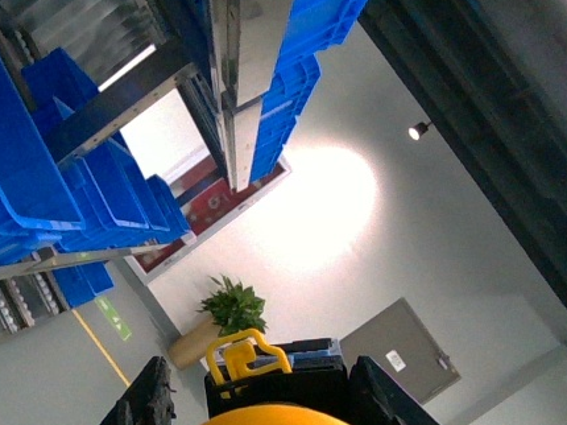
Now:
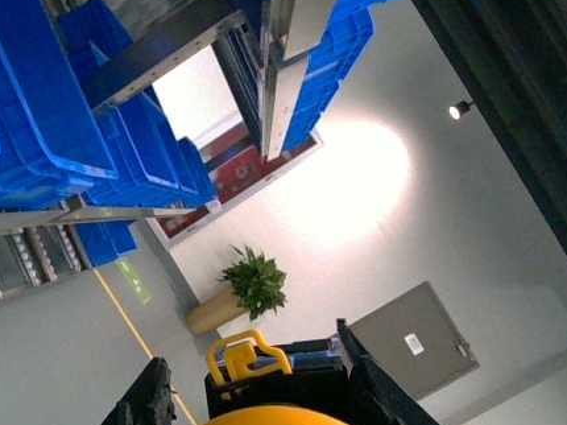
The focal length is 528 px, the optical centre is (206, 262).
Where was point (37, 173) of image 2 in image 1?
[5, 234]
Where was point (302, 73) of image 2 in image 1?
[258, 114]
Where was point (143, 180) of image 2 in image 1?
[111, 225]
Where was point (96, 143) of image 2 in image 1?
[63, 195]
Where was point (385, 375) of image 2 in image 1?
on the gripper
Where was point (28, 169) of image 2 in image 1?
out of view
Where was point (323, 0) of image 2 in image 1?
[265, 56]
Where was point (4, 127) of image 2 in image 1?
out of view
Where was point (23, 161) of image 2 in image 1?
out of view
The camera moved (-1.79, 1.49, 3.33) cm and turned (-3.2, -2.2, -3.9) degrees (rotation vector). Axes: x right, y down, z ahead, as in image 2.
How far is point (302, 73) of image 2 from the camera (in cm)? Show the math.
In image 1: (258, 114)
Lens distortion: small
Corrected for the turn = (258, 114) rotated by (3.2, 2.2, 3.9) degrees = (291, 86)
Parallax in y = 86 - 73 = 13 px
Pixels from centre = 86 - 262 = -176 px
Depth = (focal length * move down - pixels from centre * move ahead) / parallax = (528 * 1.49 - (-176) * 3.33) / 13 = (786.72 - (-586.08)) / 13 = 1372.8 / 13 = 105.6 cm
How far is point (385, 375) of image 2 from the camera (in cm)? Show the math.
In image 1: it moves with the camera, so can't triangulate
Estimated depth: about 8.8 cm
